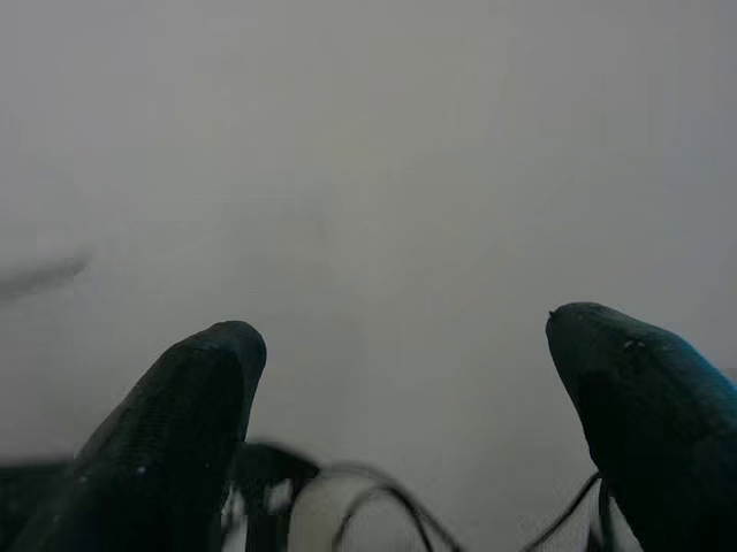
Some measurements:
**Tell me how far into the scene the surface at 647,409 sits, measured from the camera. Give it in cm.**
From the lens, the surface at 647,409 is about 6.7 centimetres away.

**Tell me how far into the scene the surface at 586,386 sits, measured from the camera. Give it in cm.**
From the lens, the surface at 586,386 is about 8.5 centimetres away.

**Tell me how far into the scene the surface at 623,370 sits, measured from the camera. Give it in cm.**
From the lens, the surface at 623,370 is about 7.2 centimetres away.

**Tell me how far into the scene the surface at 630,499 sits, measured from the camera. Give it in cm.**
From the lens, the surface at 630,499 is about 7.5 centimetres away.

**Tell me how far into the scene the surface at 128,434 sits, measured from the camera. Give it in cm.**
From the lens, the surface at 128,434 is about 6.1 centimetres away.

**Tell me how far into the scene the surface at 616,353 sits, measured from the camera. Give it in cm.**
From the lens, the surface at 616,353 is about 7.5 centimetres away.

